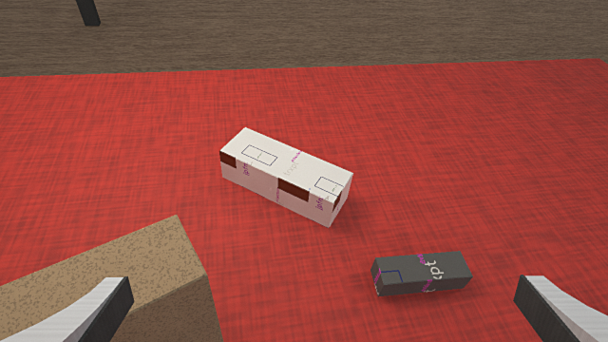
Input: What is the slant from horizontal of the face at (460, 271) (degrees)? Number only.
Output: 0
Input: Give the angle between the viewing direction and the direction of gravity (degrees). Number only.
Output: 44
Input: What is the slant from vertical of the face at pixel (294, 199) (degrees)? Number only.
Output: 0
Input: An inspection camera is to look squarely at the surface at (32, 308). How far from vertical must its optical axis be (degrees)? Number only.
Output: 0
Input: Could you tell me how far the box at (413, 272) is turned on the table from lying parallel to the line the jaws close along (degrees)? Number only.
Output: 8
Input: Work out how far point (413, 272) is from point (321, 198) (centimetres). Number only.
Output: 11.9
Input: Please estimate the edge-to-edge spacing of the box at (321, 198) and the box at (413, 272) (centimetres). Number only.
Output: 6.6
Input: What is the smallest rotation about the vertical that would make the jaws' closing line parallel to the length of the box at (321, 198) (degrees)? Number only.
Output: 28
